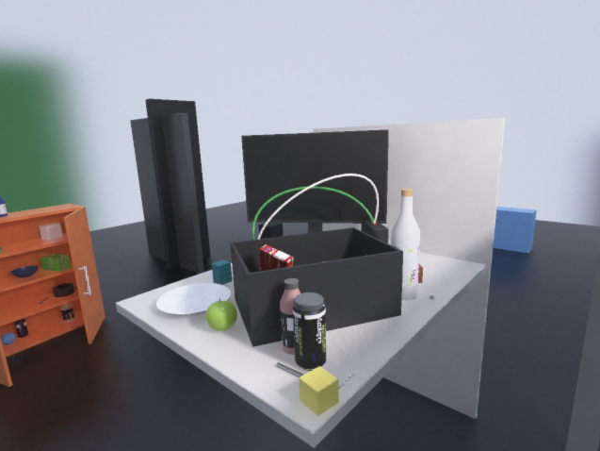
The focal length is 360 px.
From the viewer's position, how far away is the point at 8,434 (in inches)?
54.09

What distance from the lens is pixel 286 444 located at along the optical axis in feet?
4.21

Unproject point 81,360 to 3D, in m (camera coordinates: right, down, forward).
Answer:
(-1.118, 0.692, 1.829)

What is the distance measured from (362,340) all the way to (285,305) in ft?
0.67

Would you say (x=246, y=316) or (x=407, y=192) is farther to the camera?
(x=407, y=192)

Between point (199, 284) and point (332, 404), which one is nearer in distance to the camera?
point (332, 404)

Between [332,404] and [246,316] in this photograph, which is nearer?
[332,404]

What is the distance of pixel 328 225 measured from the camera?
165.6 centimetres

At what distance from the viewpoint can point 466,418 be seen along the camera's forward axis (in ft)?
4.50

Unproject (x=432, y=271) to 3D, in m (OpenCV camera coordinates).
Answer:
(0.440, 0.151, 1.185)

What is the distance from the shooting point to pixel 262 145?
1361 millimetres

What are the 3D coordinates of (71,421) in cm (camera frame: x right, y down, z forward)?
(-91.5, 78.2, 142.9)

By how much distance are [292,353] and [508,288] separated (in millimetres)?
2277

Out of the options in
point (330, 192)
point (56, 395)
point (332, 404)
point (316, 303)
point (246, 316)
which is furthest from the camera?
point (56, 395)

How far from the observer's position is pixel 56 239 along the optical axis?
6.857ft

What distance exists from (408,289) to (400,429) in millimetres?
687

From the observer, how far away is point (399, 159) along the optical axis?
4.458ft

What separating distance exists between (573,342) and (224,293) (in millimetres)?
1844

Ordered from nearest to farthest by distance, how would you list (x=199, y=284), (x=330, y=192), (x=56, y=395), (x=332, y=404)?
(x=332, y=404) → (x=199, y=284) → (x=330, y=192) → (x=56, y=395)

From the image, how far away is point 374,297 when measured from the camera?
2.838 ft

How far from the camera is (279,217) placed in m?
1.42

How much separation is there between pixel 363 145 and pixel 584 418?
1.08 metres

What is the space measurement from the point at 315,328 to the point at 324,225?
3.342 feet
